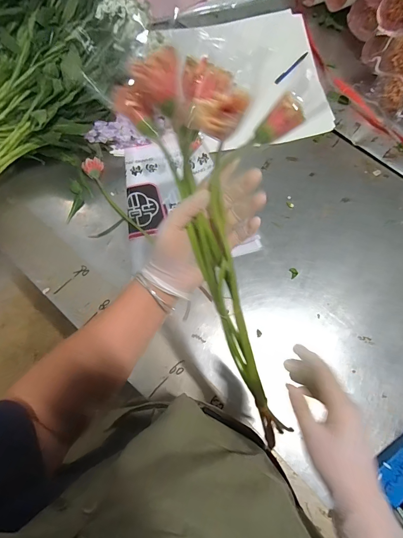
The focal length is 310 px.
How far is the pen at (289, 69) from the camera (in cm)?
89.8
